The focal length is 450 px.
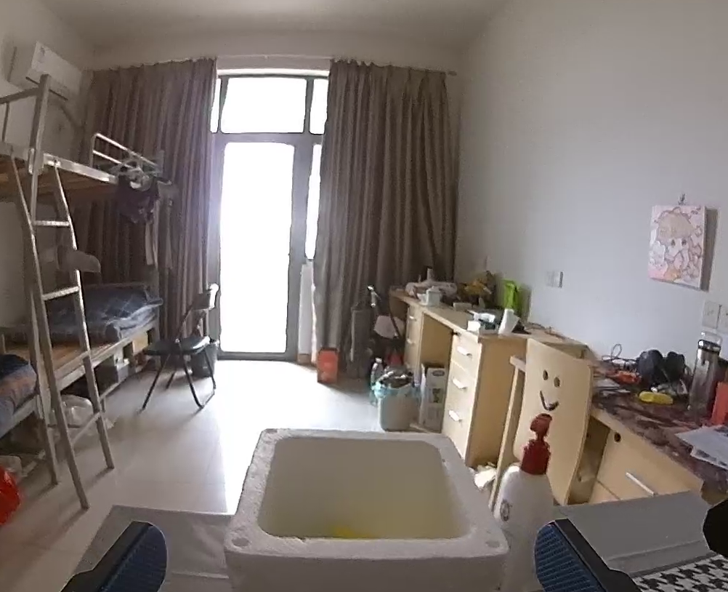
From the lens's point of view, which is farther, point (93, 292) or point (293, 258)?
point (293, 258)

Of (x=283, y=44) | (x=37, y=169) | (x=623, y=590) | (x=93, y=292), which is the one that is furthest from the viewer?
(x=283, y=44)

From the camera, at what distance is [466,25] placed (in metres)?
3.275

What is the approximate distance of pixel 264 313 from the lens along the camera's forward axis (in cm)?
390.8

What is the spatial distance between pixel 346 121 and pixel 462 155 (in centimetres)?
103.2

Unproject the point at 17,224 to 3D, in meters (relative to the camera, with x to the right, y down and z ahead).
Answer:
(-2.538, -0.699, 2.597)

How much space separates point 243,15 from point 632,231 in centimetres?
338.1

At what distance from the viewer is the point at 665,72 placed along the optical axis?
4.485 feet

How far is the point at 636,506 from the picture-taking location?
542mm

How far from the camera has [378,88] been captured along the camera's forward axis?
12.084 ft

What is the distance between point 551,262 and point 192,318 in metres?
2.452

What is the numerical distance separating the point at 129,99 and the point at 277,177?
1577 mm

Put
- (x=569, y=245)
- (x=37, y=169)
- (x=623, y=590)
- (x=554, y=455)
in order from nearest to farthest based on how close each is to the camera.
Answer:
1. (x=623, y=590)
2. (x=554, y=455)
3. (x=37, y=169)
4. (x=569, y=245)

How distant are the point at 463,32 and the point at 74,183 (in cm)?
325.3

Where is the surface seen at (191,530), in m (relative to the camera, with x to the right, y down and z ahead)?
(-0.203, 0.265, 0.440)

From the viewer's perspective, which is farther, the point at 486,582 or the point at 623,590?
the point at 486,582

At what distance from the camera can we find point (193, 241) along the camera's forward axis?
3.544 metres

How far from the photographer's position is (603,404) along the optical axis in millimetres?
1044

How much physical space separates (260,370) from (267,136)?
2.057 meters

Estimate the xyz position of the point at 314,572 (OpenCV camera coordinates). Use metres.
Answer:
(-0.028, 0.152, 0.214)

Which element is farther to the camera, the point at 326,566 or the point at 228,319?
the point at 228,319

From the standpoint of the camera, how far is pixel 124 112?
334.3 centimetres

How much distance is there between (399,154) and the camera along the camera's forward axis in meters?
3.780
